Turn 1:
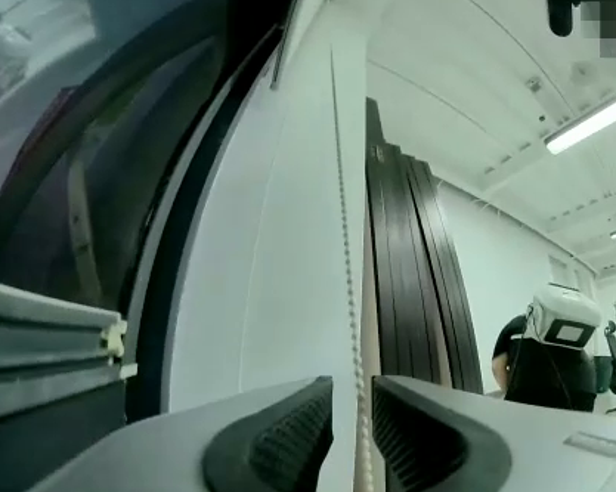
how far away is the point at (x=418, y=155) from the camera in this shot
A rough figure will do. 77 inches
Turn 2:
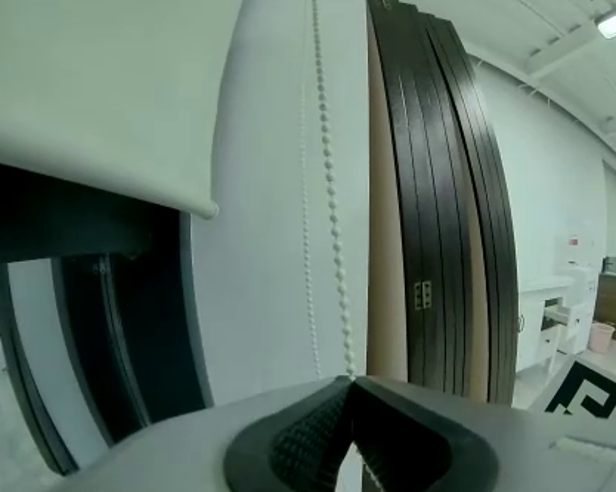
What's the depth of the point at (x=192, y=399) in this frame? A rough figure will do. 10 inches
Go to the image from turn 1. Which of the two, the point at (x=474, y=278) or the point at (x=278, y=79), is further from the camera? the point at (x=474, y=278)
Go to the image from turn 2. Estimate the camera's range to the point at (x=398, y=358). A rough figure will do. 14 inches
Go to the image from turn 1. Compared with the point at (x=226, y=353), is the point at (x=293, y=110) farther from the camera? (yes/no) yes
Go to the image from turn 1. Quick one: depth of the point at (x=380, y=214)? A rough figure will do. 18 inches
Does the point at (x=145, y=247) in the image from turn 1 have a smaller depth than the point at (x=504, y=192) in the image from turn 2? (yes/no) yes
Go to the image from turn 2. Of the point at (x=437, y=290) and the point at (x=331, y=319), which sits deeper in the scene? the point at (x=437, y=290)
